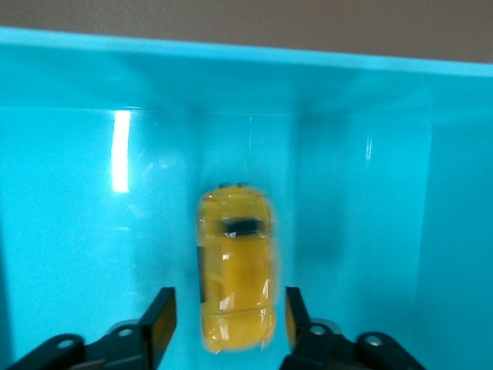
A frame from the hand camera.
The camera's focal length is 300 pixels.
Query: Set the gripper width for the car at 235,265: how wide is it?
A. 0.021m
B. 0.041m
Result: B
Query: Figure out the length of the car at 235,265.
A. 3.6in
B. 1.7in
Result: A
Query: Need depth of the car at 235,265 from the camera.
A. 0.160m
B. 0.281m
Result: A
